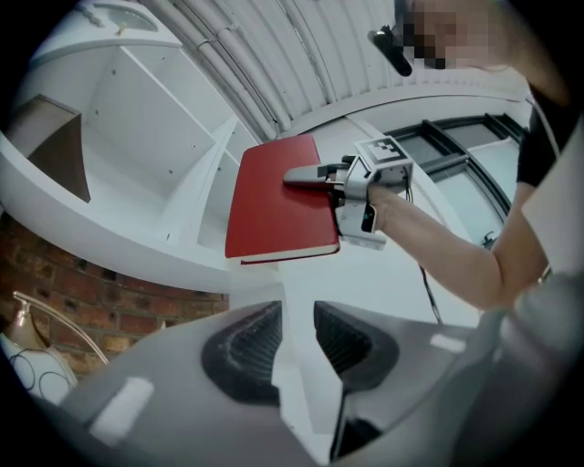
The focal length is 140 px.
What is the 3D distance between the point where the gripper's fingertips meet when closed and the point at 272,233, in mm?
109

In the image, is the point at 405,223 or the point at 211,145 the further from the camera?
the point at 211,145

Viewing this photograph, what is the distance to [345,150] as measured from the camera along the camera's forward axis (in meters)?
0.973

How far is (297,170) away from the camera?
20.5 centimetres

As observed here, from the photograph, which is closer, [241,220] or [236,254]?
[236,254]

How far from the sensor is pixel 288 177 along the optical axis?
21.2 cm

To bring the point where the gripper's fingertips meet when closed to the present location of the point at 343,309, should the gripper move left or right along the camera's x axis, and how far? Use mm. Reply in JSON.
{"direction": "right", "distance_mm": 27}

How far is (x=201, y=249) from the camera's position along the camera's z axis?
194mm

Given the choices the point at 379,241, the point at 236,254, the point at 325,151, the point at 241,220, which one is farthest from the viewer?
the point at 325,151

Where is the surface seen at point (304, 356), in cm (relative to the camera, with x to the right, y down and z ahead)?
(4.3, 60.1, 53.3)

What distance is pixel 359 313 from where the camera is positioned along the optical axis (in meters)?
0.079

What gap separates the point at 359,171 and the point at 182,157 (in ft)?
1.506

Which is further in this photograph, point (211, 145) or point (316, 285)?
point (316, 285)

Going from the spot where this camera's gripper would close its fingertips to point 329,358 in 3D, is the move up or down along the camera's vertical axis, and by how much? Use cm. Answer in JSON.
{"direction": "down", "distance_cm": 4.8}

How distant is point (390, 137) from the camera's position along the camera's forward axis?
15.7 cm

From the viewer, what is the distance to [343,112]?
1.128 meters

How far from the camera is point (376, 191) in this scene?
0.548 feet

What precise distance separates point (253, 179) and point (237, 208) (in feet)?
0.222

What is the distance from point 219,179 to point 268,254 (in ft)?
1.203

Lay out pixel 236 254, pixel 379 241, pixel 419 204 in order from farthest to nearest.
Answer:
pixel 419 204, pixel 236 254, pixel 379 241

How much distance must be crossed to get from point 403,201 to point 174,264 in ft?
1.145

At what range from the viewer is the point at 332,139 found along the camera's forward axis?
1106 millimetres

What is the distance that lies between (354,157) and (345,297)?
0.600 metres

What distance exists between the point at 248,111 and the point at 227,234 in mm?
1262

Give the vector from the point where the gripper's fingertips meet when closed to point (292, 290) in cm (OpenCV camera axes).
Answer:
(-2.3, 25.7, 59.4)

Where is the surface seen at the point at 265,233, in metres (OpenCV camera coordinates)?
(-0.043, 0.002, 0.198)

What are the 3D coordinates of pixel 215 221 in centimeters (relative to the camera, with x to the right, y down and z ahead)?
(-33.6, -5.0, 53.2)
